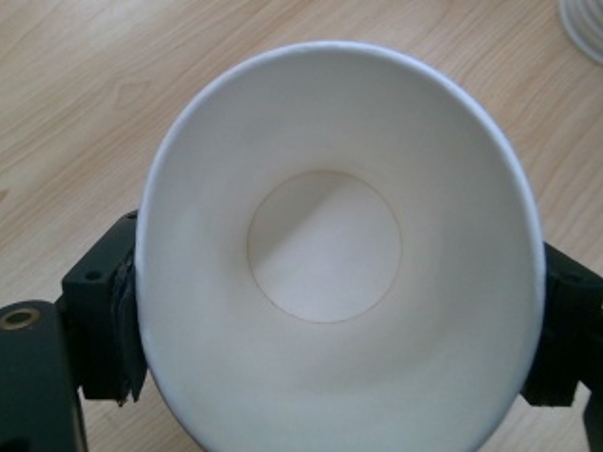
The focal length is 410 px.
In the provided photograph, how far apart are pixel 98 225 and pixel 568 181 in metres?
0.227

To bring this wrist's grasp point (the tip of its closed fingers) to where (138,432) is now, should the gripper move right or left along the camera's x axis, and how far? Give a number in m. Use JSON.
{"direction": "left", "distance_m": 0.066}

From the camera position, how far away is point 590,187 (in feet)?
0.702

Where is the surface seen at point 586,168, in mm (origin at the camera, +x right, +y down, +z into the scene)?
(142, -29, 216)

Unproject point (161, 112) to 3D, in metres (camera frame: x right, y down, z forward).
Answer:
(-0.069, -0.056, 0.195)

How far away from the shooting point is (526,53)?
229 mm

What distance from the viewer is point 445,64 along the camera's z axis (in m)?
0.221

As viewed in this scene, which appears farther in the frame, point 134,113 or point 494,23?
point 494,23

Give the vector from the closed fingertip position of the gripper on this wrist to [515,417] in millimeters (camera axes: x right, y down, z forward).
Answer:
(91, 74, 68)

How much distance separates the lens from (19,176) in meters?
0.179

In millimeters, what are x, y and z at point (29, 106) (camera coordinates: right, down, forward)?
(-132, -58, 187)

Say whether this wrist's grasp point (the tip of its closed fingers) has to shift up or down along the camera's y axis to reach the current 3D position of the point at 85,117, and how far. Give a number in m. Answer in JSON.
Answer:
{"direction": "up", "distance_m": 0.060}

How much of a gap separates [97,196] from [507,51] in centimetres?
22.4

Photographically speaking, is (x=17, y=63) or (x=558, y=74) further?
(x=558, y=74)

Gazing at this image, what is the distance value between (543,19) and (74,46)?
252mm

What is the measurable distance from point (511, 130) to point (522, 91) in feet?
0.082

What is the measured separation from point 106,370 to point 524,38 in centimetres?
25.8

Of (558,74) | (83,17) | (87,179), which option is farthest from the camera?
(558,74)

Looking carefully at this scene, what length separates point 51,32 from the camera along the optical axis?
0.650ft

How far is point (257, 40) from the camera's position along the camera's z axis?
211 millimetres

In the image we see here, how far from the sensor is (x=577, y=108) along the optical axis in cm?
22.5

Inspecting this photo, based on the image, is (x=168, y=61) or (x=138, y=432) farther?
(x=168, y=61)

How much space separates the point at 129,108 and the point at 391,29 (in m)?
0.143

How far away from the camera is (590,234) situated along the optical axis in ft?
0.681

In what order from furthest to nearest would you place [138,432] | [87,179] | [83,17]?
[83,17]
[87,179]
[138,432]

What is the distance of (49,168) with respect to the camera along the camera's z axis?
181mm

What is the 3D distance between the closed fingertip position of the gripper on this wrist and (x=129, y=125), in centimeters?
12.7
